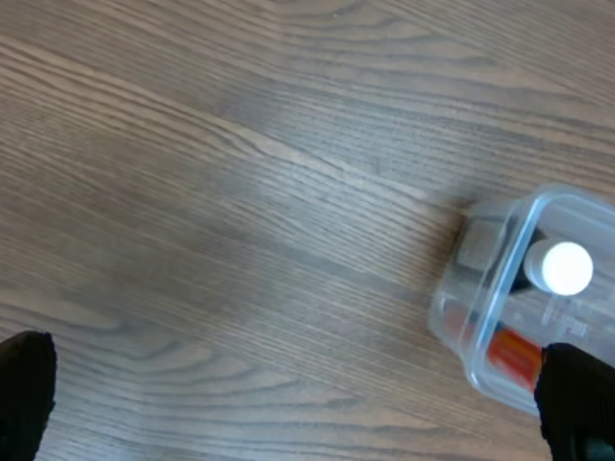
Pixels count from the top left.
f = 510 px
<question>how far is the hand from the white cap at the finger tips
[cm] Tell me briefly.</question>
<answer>Right now, the white cap is 23.3 centimeters from the gripper tips.</answer>
